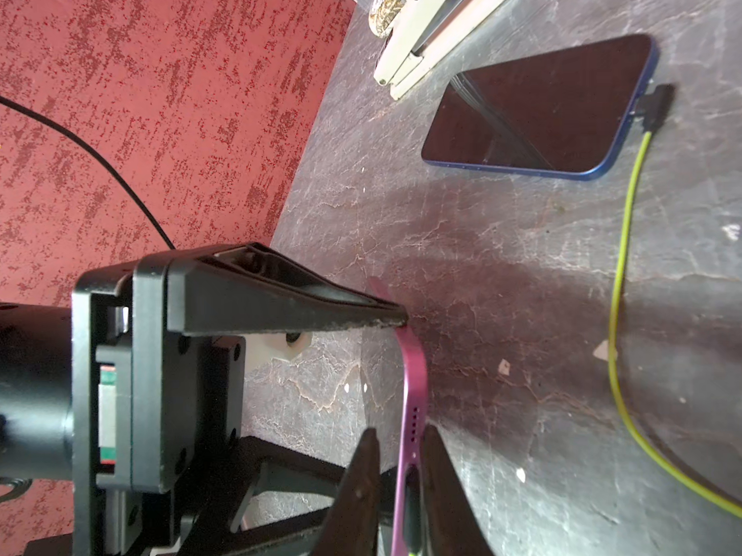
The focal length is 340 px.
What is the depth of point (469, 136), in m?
0.240
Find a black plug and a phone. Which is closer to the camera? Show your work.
Black plug: pixel (653, 104), depth ≈ 15.4 cm
Phone: pixel (534, 115), depth ≈ 20.2 cm
Compare the depths: 15.4 < 20.2
Closer: black plug
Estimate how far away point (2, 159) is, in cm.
41.6
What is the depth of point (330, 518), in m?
0.066
